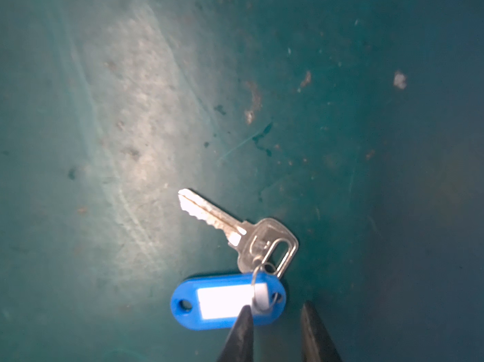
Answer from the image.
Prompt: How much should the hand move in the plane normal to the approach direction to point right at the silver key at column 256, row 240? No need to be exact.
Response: left 1 cm / up 2 cm

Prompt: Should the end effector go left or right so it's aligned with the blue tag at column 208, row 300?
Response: left

